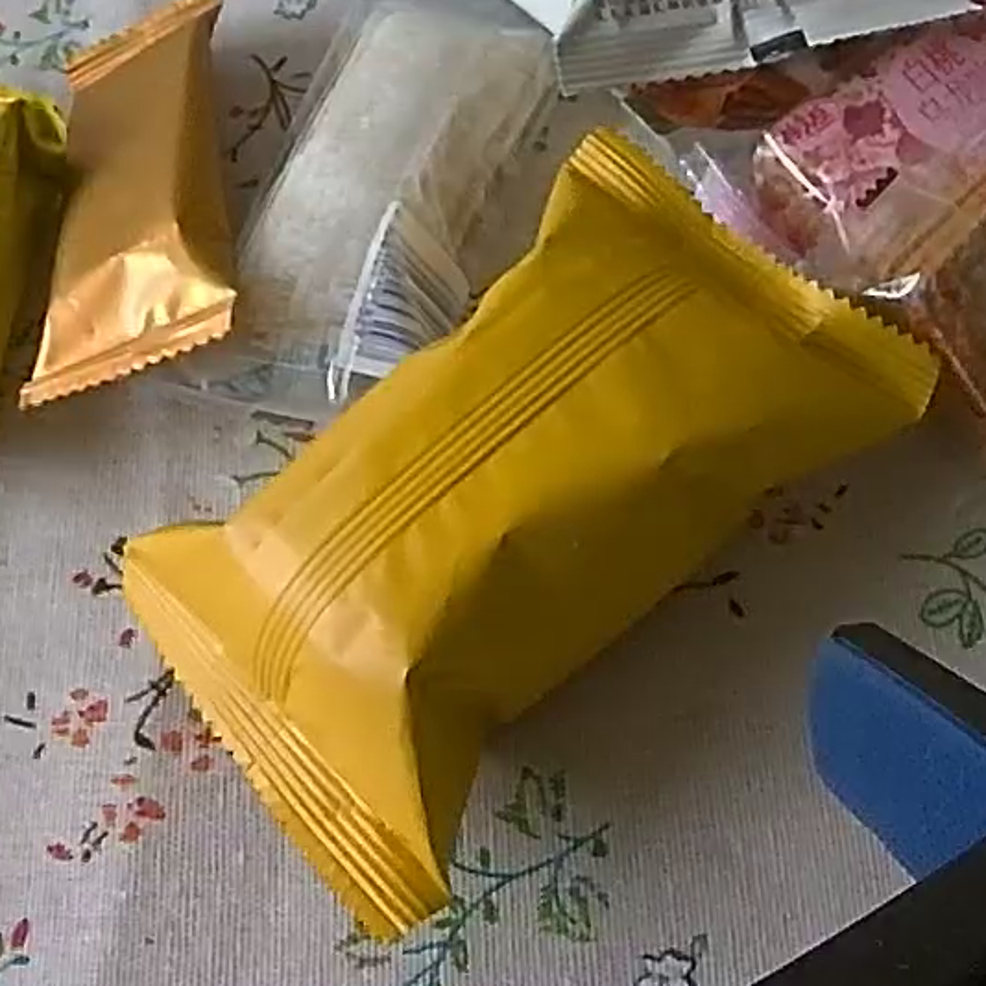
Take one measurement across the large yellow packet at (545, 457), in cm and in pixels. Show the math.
True span ≈ 11.3 cm
Endpoints: (242, 770), (752, 246)
Apparent span = √((752 - 242)² + (770 - 246)²) = 731 px
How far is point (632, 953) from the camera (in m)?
0.181
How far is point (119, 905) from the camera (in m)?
0.193
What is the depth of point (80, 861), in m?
0.198
